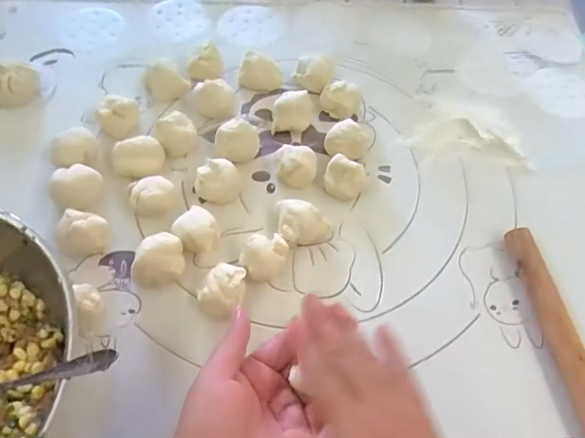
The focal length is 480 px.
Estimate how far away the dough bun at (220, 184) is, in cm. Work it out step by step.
Endpoints: (194, 182), (241, 181)
Actual size ≈ 4.7 cm
Size in the image = √((241 - 194)² + (182 - 181)²) = 47 px
Distance from the camera = focal length · actual size / size in the image = 480 · 4.7 / 47 = 48.0 cm
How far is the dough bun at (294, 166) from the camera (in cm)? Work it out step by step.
Endpoints: (297, 145), (297, 188)
Actual size ≈ 4.4 cm
Size in the image = 188 - 145 = 43 px
Distance from the camera = focal length · actual size / size in the image = 480 · 4.4 / 43 = 49.1 cm
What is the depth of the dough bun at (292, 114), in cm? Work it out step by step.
Endpoints: (292, 90), (292, 131)
Actual size ≈ 4.6 cm
Size in the image = 131 - 90 = 41 px
Distance from the camera = focal length · actual size / size in the image = 480 · 4.6 / 41 = 53.9 cm
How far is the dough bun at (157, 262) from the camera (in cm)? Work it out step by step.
Endpoints: (131, 266), (185, 265)
Actual size ≈ 4.8 cm
Size in the image = √((185 - 131)² + (266 - 265)²) = 54 px
Distance from the camera = focal length · actual size / size in the image = 480 · 4.8 / 54 = 42.7 cm
